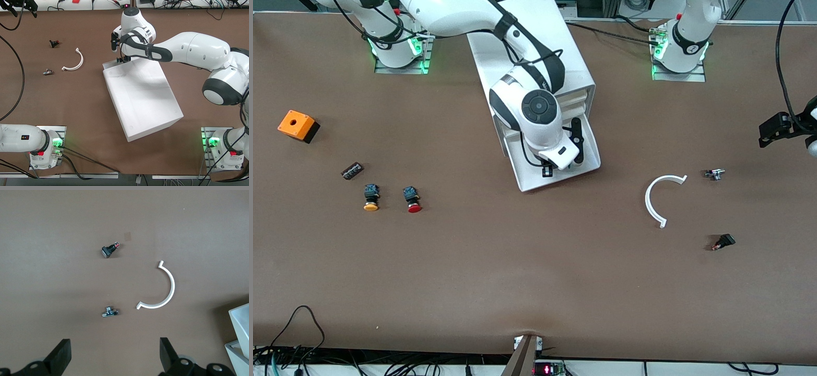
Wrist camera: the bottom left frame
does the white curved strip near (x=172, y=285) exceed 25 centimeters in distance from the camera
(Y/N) Y
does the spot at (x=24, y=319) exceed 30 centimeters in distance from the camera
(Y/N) Y
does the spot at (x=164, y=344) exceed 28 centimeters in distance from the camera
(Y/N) N
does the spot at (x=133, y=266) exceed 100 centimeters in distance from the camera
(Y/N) N
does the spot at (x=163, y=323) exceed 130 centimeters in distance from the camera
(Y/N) N
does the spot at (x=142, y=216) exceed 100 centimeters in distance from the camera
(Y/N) N
